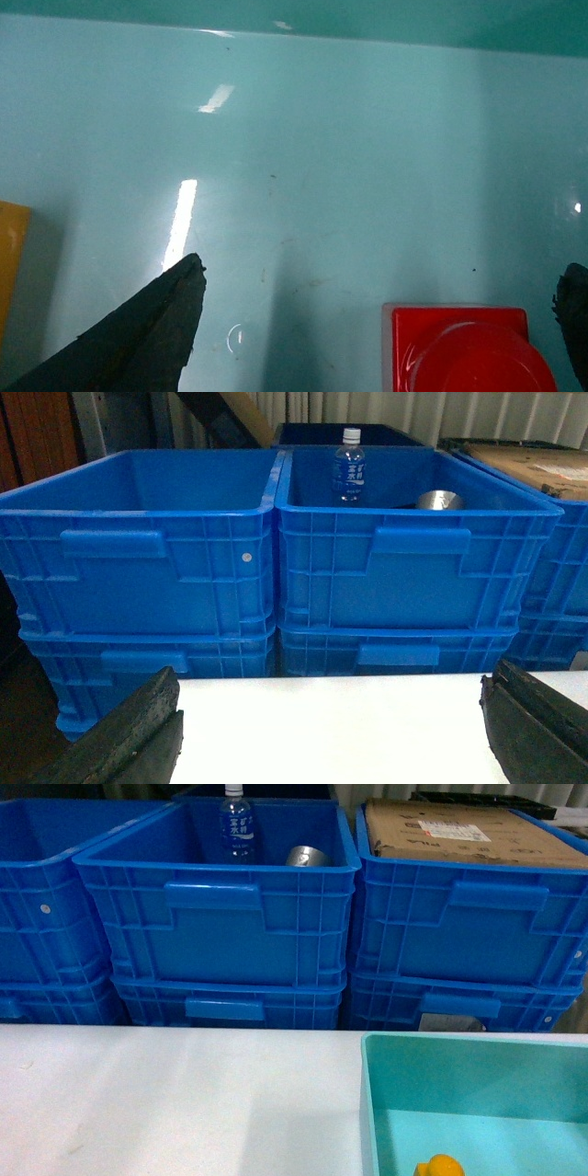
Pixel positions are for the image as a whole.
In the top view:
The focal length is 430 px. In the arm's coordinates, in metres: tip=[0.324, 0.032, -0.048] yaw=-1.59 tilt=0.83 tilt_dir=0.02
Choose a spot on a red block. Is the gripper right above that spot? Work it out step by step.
Red block: pixel (468, 364)
Where the gripper would land: (375, 279)
Offset right in the picture: about 0.015 m
Offset up in the picture: about -0.018 m
Picture right, in the arm's axes = (cos(yaw), sin(yaw)) = (cos(-1.59), sin(-1.59)) = (-0.019, -1.000)
Picture up, in the arm's axes = (-sin(yaw), cos(yaw)) = (1.000, -0.019)
Move = offset right * picture right + offset up * picture up = 0.015 * (-0.019, -1.000) + (-0.018) * (1.000, -0.019) = (-0.018, -0.015) m
Goal = tip + move = (0.324, 0.032) + (-0.018, -0.015) = (0.306, 0.017) m
Length of the move = sqrt((-0.018)^2 + (-0.015)^2) = 0.023 m
Lined up (within 0.02 m)? 0.023 >= 0.02, so no
